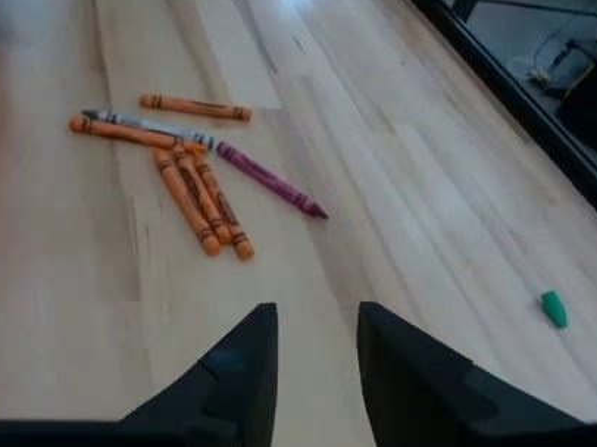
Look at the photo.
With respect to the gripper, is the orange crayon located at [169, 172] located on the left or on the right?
Left
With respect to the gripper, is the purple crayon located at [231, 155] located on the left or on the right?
Left
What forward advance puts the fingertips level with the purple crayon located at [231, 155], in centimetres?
23.7 cm
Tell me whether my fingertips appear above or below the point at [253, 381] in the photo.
Above
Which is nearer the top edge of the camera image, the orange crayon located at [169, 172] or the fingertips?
The orange crayon located at [169, 172]
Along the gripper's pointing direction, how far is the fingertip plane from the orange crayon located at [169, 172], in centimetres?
20.6 cm
